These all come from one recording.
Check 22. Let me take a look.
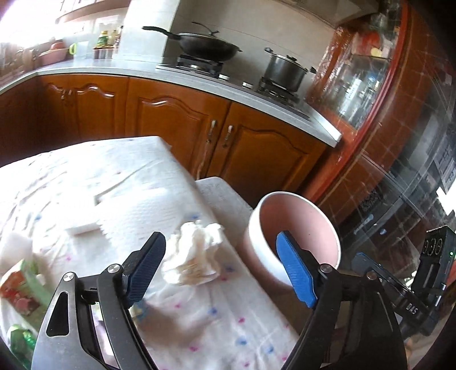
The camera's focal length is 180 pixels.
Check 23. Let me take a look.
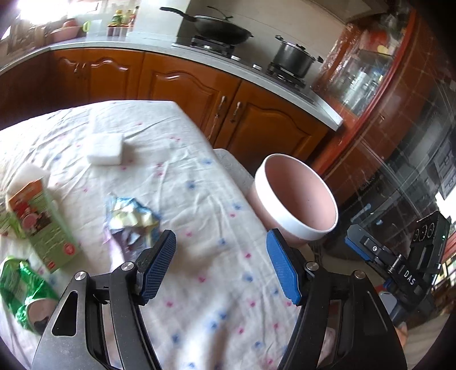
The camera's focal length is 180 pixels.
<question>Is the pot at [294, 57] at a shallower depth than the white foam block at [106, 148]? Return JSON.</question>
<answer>{"result": false}</answer>
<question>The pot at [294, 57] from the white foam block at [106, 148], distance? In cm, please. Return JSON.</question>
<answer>{"result_cm": 92.7}</answer>
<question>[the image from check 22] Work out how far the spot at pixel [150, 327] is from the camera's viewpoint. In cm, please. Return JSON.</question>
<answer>{"result_cm": 13.6}</answer>
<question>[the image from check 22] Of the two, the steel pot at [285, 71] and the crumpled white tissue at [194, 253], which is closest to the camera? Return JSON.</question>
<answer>{"result": "crumpled white tissue"}</answer>
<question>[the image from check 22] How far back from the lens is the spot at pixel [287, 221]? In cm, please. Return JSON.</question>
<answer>{"result_cm": 39.7}</answer>
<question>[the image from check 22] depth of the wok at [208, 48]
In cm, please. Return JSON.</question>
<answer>{"result_cm": 63.7}</answer>
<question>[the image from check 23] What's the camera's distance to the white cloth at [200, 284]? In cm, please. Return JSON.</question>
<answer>{"result_cm": 17.1}</answer>
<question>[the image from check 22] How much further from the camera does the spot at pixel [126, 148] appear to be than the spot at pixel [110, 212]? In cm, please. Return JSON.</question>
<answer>{"result_cm": 14.5}</answer>
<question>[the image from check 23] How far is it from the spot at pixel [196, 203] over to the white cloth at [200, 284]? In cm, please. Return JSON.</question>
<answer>{"result_cm": 11.1}</answer>
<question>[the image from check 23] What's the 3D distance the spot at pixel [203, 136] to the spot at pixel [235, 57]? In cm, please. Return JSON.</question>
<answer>{"result_cm": 58.1}</answer>
